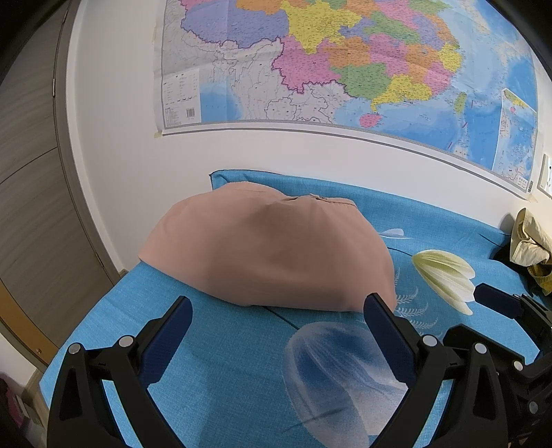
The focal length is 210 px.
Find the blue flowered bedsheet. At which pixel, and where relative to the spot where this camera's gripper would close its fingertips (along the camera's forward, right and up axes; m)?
(214,362), offset (0.030, -0.054, -0.079)

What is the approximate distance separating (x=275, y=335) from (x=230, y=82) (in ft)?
1.473

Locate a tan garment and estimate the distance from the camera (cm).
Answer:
[266,248], 24.4 cm

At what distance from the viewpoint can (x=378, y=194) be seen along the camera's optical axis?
0.368m

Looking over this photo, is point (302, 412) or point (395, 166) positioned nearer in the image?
point (302, 412)

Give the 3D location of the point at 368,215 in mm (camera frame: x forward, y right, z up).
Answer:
(389, 183, 38)

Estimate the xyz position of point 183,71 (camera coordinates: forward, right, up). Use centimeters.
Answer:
(35.5, -21.5, 38.6)

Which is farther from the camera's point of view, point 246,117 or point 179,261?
point 246,117

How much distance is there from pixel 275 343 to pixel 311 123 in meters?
0.357

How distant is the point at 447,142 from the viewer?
26.5 cm

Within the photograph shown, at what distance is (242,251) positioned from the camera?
0.241 metres

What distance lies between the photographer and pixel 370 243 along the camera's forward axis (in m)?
0.256

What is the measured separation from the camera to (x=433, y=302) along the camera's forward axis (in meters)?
0.209

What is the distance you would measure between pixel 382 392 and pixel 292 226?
20.5 centimetres

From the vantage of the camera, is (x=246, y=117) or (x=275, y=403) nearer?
(x=275, y=403)

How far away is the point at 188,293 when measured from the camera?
226 millimetres

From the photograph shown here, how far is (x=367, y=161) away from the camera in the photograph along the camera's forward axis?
13.97 inches

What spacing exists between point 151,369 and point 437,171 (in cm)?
46.4

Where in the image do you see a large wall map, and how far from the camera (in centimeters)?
(345, 65), 26.5 centimeters

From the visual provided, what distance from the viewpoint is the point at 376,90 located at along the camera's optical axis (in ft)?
0.890
